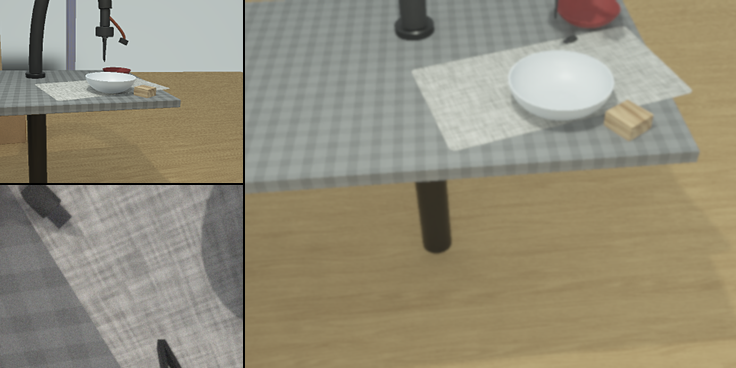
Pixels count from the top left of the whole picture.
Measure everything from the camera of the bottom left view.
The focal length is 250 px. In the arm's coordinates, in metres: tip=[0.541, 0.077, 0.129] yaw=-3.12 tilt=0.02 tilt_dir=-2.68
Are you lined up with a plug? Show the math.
Plug: at (45, 203)
Spot straight below the gripper: (94, 251)
Offset right in the picture ≈ -0.030 m
Offset up in the picture ≈ 0.039 m
Picture right, in the arm's axes = (cos(yaw), sin(yaw)) = (cos(-3.12), sin(-3.12)) = (-1.000, -0.022)
Picture up, in the arm's axes = (-sin(yaw), cos(yaw)) = (0.022, -1.000)
Move = offset right * picture right + offset up * picture up = -0.030 * (-1.000, -0.022) + 0.039 * (0.022, -1.000) = (0.031, -0.038) m
Target = tip + move = (0.541, 0.077) + (0.031, -0.038) = (0.572, 0.039) m
Length of the move = sqrt(0.031^2 + (-0.038)^2) = 0.049 m
Lined up (within 0.02 m)? 0.049 >= 0.02, so no
